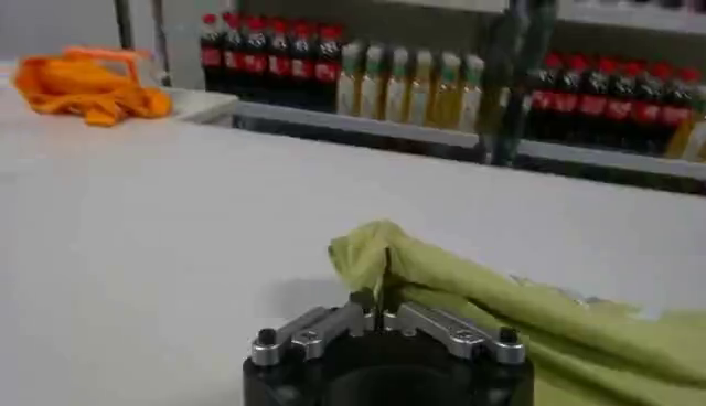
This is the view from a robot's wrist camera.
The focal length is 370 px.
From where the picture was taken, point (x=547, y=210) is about 17.8 inches away.
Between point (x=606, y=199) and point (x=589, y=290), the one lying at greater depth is point (x=606, y=199).
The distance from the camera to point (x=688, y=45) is 45.6 inches.
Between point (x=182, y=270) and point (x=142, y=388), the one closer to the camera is point (x=142, y=388).
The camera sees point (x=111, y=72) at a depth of 27.4 inches.
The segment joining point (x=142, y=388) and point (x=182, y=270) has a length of 4.0 inches.
